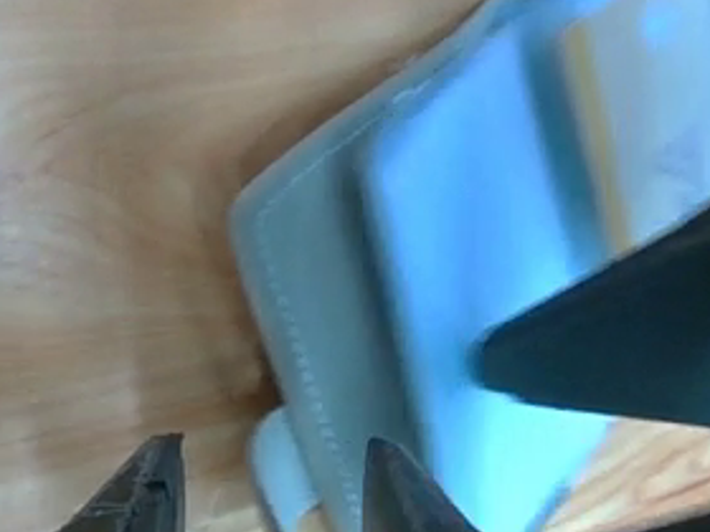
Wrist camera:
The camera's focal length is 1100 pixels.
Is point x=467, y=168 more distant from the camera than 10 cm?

yes

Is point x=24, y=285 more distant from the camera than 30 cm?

no

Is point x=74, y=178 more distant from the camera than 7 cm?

yes

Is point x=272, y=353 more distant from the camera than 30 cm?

no

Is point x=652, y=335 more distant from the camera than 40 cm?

no

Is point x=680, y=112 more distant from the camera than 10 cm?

yes

